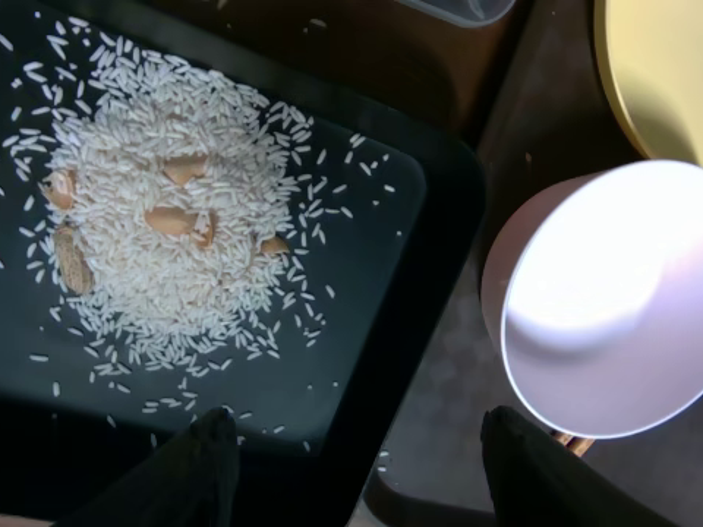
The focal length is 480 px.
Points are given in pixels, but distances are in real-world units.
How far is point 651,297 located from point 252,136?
205 mm

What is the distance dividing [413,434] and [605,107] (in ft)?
0.597

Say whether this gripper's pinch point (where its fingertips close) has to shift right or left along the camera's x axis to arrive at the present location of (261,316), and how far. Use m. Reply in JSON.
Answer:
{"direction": "left", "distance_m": 0.040}

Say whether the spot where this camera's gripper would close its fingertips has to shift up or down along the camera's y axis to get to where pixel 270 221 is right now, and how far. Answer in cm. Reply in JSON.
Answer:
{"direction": "up", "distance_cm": 5.1}

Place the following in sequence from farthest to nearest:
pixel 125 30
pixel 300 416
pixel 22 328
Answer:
1. pixel 300 416
2. pixel 22 328
3. pixel 125 30

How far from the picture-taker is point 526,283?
22.8 cm

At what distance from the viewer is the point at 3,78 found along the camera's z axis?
0.171 metres

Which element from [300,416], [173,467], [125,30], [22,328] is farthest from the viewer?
[300,416]

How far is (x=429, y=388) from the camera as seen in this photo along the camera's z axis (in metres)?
0.237

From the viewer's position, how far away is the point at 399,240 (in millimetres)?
214

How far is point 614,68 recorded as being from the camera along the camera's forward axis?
0.632ft

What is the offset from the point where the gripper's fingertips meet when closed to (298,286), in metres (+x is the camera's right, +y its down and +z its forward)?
(-0.024, -0.024, 0.116)

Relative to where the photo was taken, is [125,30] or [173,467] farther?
[125,30]

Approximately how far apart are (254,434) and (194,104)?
0.150 metres

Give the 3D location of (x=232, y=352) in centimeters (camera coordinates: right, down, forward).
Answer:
(-5.3, 4.0, 21.3)

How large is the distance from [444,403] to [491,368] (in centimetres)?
3.0

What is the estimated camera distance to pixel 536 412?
0.633 feet

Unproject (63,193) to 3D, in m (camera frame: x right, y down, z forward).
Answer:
(-0.110, -0.027, 0.182)

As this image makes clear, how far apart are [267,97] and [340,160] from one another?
0.038 metres

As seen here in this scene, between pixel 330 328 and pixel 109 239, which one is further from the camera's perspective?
pixel 330 328

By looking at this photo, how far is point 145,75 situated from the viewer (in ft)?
0.584

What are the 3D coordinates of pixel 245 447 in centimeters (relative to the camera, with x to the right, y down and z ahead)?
(-5.1, 8.8, 22.8)

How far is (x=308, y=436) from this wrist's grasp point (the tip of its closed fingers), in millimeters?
147

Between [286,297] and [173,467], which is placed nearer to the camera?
[173,467]

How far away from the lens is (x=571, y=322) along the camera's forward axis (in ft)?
0.784

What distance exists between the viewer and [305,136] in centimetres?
19.5

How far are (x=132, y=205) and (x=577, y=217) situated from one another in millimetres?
192
